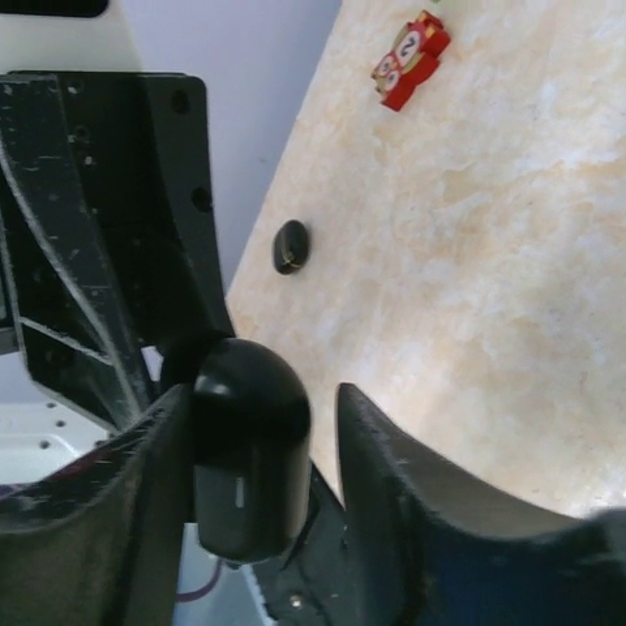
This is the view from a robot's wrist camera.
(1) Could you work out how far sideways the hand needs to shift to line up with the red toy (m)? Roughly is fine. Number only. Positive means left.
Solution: -0.11
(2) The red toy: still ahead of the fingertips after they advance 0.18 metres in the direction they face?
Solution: yes
